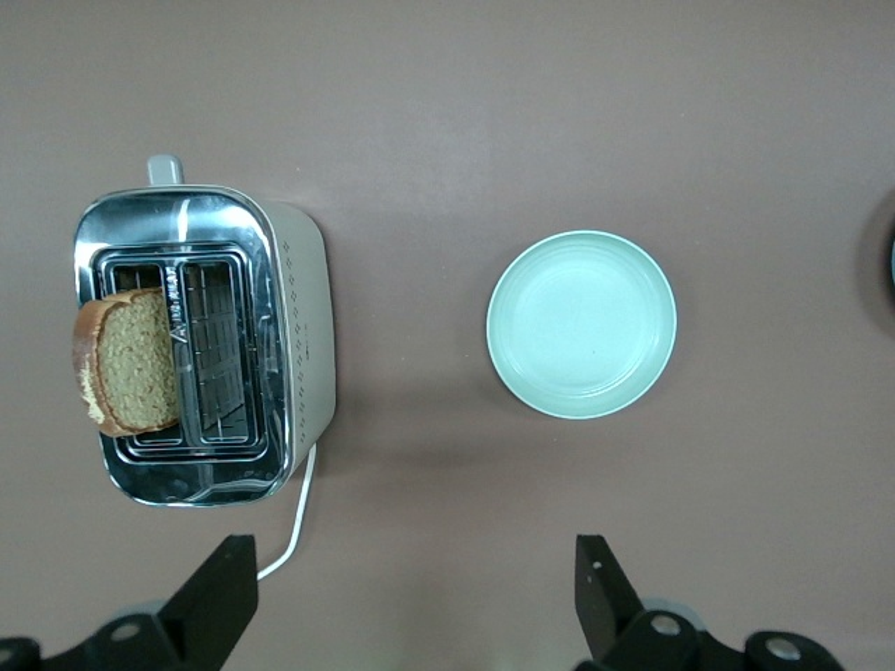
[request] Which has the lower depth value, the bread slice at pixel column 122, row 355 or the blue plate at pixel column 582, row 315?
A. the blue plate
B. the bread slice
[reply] B
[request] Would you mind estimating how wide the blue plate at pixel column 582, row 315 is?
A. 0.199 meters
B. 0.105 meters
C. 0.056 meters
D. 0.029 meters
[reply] A
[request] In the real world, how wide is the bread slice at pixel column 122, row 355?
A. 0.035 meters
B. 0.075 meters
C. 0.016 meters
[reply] B
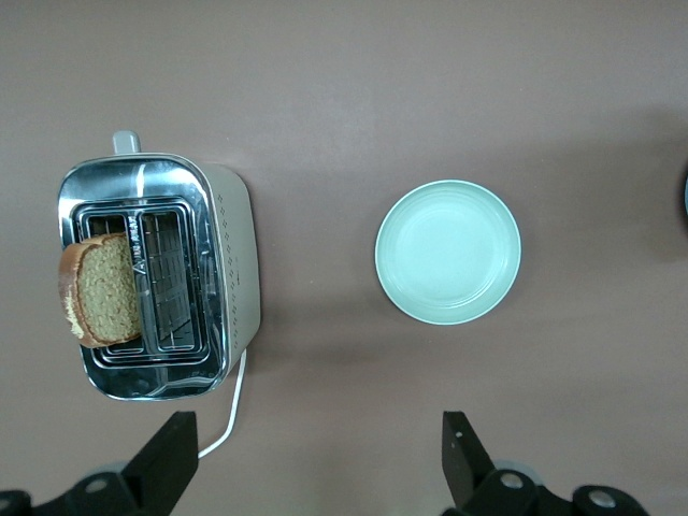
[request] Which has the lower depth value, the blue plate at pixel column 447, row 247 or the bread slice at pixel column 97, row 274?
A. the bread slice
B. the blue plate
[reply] A
